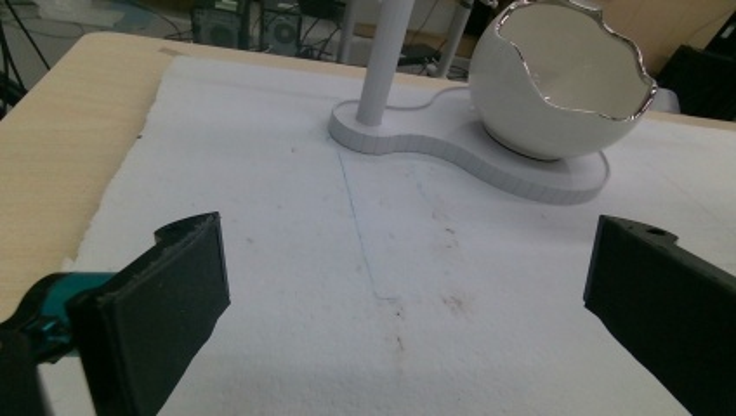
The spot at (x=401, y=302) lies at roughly 0.194 m from the camera.
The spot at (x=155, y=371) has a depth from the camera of 0.060 m.
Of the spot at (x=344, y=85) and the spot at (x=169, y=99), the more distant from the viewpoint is the spot at (x=344, y=85).
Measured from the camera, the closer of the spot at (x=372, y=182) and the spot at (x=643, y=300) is the spot at (x=643, y=300).
